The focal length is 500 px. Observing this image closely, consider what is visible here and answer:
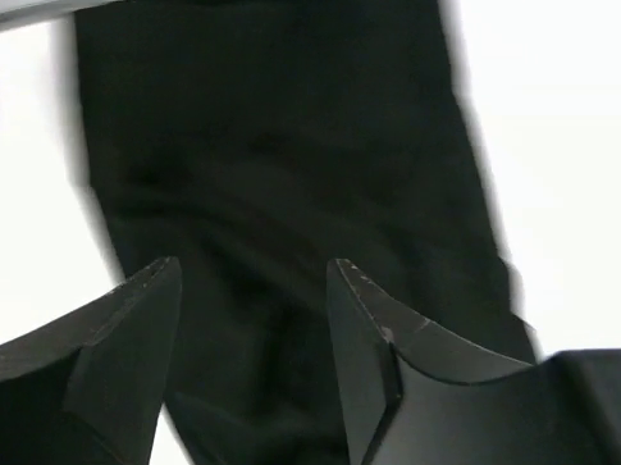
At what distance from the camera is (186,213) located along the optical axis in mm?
280

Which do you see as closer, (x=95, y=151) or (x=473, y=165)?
(x=95, y=151)

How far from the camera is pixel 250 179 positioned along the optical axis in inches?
11.38

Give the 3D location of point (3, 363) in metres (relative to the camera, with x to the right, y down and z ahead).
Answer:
(-0.044, 0.019, 0.069)

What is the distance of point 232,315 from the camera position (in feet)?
0.962

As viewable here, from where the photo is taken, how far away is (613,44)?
1.183ft

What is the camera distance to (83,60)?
0.833 feet

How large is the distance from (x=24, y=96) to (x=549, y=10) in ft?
1.094

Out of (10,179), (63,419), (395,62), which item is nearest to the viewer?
(63,419)

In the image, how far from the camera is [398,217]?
0.319 metres

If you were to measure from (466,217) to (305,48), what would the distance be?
15.1cm

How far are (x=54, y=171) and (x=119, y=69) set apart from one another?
0.064m

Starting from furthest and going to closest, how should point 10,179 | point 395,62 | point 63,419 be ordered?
point 395,62
point 10,179
point 63,419

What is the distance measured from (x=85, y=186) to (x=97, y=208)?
1.3cm

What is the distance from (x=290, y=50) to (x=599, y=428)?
281mm

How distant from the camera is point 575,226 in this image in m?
0.367

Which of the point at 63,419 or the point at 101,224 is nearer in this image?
the point at 63,419

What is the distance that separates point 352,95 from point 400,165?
53mm

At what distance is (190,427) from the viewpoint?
290mm

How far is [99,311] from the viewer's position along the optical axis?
94mm

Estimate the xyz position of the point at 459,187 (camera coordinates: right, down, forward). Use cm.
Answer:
(9.6, -2.9, 33.2)

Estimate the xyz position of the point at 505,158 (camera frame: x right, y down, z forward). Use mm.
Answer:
(130, -50, 342)

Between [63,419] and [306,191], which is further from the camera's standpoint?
[306,191]
